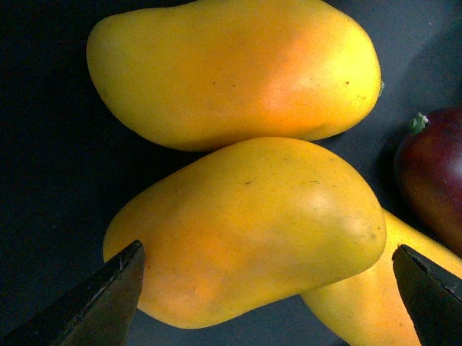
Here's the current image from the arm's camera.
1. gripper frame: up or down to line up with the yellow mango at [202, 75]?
up
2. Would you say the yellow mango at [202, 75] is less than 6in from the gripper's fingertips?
yes
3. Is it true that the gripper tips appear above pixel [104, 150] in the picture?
no
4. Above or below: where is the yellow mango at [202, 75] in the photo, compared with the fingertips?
above
